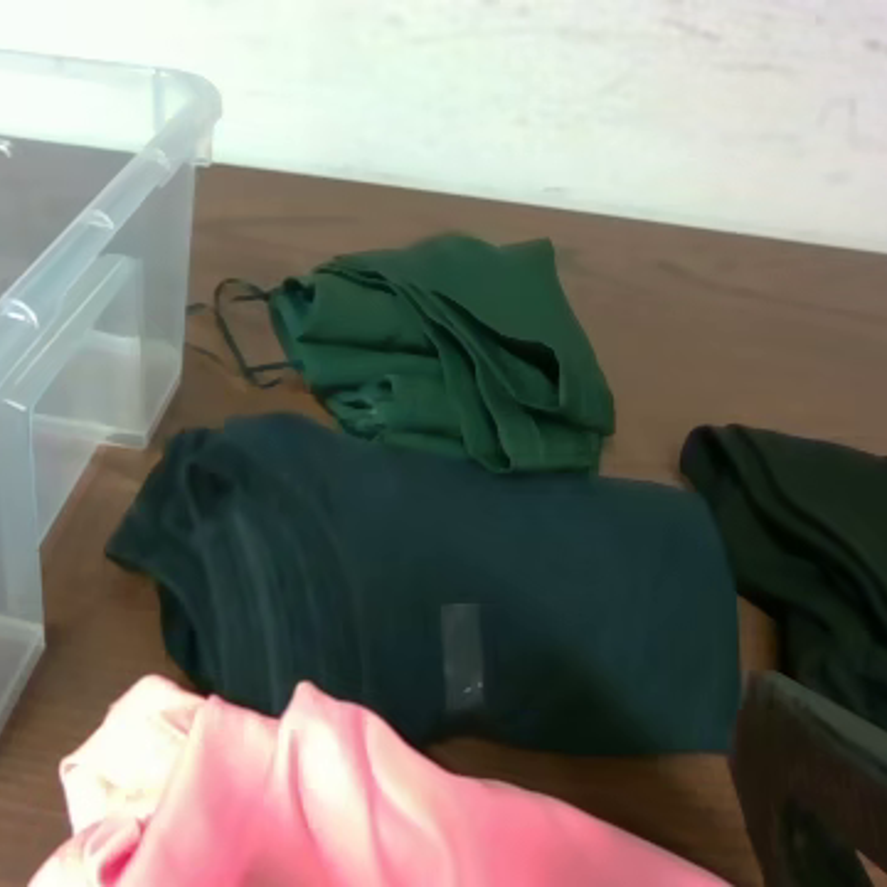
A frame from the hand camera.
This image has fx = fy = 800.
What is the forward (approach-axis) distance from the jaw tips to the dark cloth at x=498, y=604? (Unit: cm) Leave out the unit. 14.4
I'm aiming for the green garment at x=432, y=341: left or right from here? right
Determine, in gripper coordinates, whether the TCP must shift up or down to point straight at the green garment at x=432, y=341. down
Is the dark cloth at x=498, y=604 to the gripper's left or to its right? right
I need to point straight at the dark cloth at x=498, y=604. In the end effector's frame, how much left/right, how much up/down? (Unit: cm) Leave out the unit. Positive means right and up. (5.2, -8.6)
